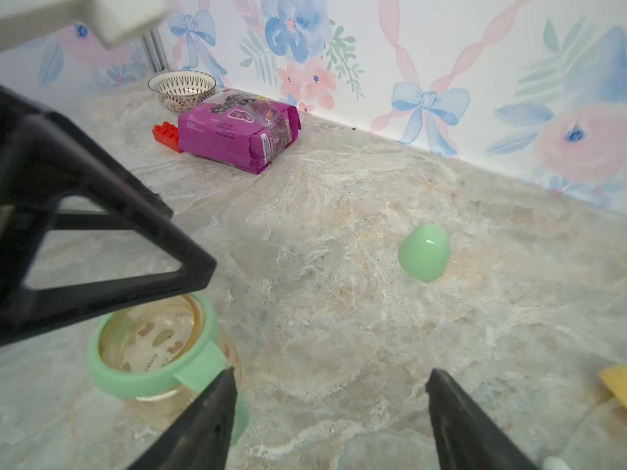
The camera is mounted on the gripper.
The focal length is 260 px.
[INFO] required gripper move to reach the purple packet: Left by 15.0 cm, up by 4.6 cm and forward by 34.9 cm.
